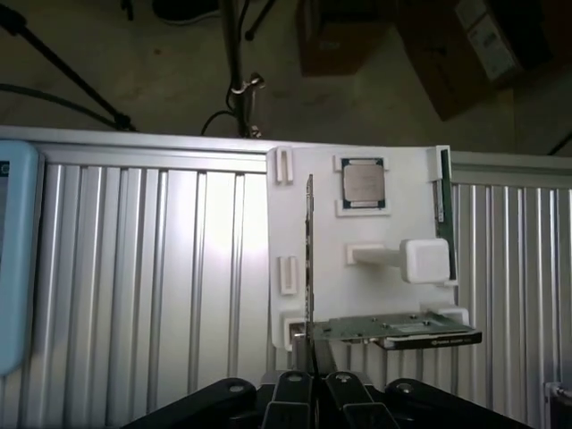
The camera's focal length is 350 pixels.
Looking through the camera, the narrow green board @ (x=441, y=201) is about 0.367 m away.
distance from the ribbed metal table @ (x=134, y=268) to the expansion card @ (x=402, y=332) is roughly 0.262 m
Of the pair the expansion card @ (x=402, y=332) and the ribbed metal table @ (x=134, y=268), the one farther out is the ribbed metal table.
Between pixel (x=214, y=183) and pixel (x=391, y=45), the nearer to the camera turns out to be pixel (x=214, y=183).
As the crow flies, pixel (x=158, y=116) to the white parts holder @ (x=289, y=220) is 1.007 m.
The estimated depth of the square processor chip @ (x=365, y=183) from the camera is 0.362 m.
